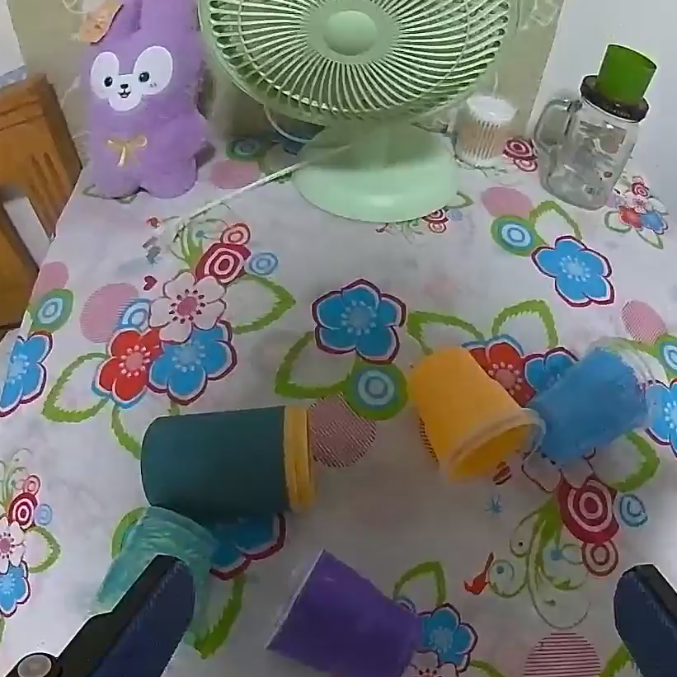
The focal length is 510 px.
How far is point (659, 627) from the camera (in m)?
0.087
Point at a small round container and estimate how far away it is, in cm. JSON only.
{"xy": [484, 127], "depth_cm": 47.9}
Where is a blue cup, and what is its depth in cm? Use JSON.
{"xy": [590, 410], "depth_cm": 33.1}
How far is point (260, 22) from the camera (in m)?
0.247
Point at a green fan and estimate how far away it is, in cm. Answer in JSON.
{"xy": [359, 30], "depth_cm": 25.2}
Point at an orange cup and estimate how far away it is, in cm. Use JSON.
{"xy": [470, 414], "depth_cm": 30.9}
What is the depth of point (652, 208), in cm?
53.9
